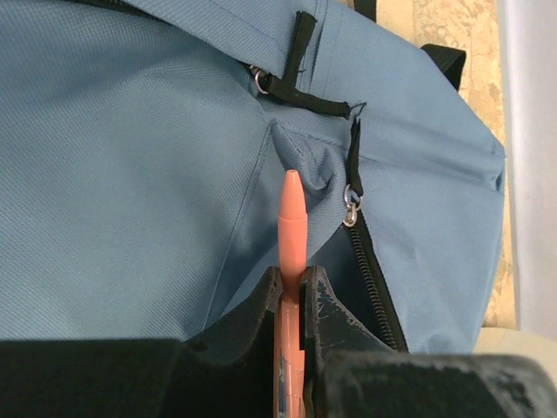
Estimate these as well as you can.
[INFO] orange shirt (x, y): no orange shirt in view
[INFO] camera-to-salmon pen distance: 13.0 cm
[INFO] estimated depth of the zipper @ 375,279: 15.8 cm
[INFO] spatial distance the spot at pixel 239,178 to the spot at pixel 343,44: 9.7 cm
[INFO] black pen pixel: no black pen in this image
